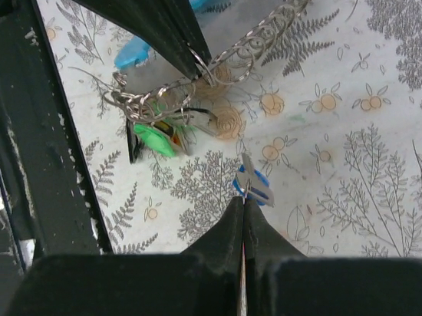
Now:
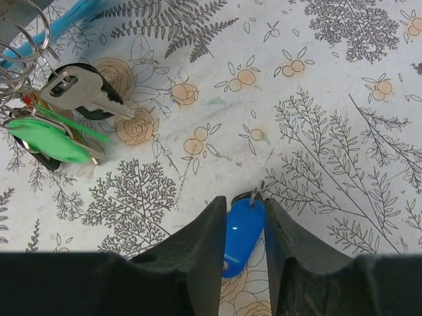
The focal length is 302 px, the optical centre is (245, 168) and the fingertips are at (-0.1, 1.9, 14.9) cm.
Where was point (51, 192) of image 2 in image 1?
[149, 162]
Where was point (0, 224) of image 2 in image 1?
[107, 178]
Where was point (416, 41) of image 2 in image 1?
out of view
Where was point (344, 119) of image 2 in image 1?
[401, 160]
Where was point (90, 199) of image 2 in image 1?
[178, 176]
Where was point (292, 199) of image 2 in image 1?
[340, 217]
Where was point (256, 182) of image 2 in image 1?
[314, 196]
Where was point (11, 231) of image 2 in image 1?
[115, 186]
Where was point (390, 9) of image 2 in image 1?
out of view
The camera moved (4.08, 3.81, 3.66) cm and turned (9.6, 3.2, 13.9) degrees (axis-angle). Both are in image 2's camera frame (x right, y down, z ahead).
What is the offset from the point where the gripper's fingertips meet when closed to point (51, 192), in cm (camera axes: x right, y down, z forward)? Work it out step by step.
Same point in image 1: (149, 162)
Lens distortion: small
With the camera's turn undone = (149, 162) rotated by (-9.6, -3.2, -13.9) degrees = (136, 239)
Disparity in x = 136 - 51 = 85 px
Pixels from centre = 136 - 245 = -109 px
Depth = (focal length * move right - pixels from centre * move ahead) / disparity = (302 * 4.08 - (-109) * 3.66) / 85 = (1232.16 - (-398.94)) / 85 = 1631.1 / 85 = 19.2 cm
Right of the camera ≈ -12.5 cm
Down from the camera ≈ 1.5 cm
From the fingertips = (right, down, depth) - fingertips = (-12.5, 1.5, 19.2) - (-0.1, 1.9, 14.9) = (-12.4, -0.4, 4.3) cm
Between the fingers? no
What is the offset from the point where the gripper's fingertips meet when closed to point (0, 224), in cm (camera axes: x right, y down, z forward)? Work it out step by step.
Same point in image 1: (107, 178)
Lens distortion: small
With the camera's turn undone = (107, 178) rotated by (-9.6, -3.2, -13.9) degrees = (95, 267)
Disparity in x = 95 - 0 = 95 px
Pixels from centre = 95 - 245 = -150 px
Depth = (focal length * move right - pixels from centre * move ahead) / disparity = (302 * 4.08 - (-150) * 3.66) / 95 = (1232.16 - (-549)) / 95 = 1781.16 / 95 = 18.7 cm
Right of the camera ≈ -15.5 cm
Down from the camera ≈ 3.5 cm
From the fingertips = (right, down, depth) - fingertips = (-15.5, 3.5, 18.7) - (-0.1, 1.9, 14.9) = (-15.4, 1.6, 3.8) cm
Between the fingers? no
